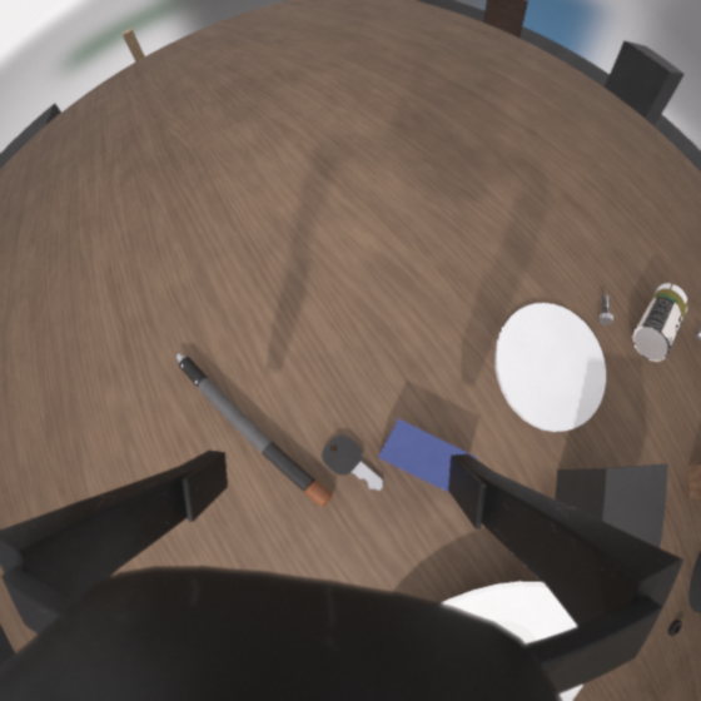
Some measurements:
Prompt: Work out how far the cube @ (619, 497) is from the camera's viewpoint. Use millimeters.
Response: ~117 mm

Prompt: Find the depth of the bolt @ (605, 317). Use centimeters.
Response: ~19.0 cm

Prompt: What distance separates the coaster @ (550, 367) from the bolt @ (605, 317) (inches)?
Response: ~2.5 in

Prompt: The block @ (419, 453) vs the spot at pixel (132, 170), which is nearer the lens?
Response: the block @ (419, 453)

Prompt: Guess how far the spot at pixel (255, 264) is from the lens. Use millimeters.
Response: ~230 mm

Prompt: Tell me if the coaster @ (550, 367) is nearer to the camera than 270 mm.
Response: yep

